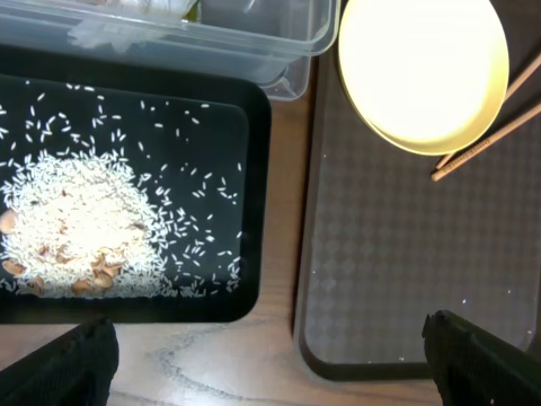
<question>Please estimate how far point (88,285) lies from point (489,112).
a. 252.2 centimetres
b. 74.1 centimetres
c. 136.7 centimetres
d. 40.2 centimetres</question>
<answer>d</answer>
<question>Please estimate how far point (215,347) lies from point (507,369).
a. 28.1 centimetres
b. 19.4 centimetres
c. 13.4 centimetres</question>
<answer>a</answer>
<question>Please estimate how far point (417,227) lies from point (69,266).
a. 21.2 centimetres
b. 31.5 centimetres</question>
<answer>b</answer>
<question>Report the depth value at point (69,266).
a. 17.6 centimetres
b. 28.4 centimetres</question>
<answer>b</answer>
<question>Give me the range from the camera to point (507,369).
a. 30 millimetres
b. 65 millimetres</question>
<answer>b</answer>
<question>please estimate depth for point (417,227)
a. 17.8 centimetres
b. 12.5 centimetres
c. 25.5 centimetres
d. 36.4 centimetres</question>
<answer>d</answer>
